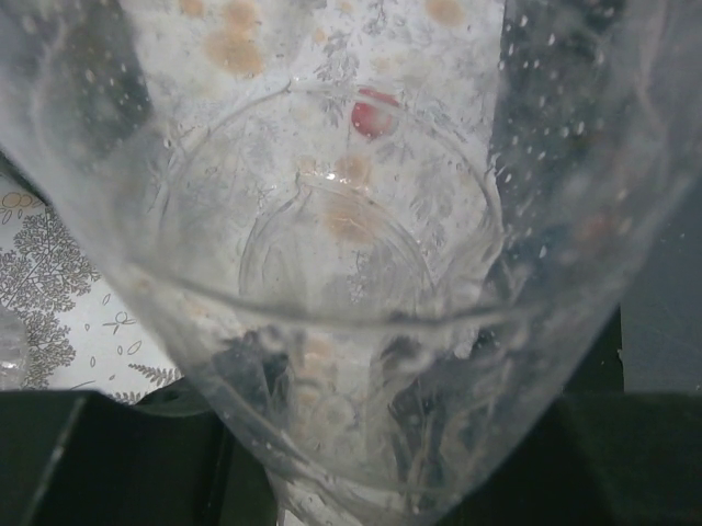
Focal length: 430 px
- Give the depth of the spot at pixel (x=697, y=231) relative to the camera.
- Somewhere near 40.4 centimeters.
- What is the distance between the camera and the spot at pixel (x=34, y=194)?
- About 28.0 centimeters from the camera.
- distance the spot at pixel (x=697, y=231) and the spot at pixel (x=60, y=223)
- Just about 53.4 centimeters.
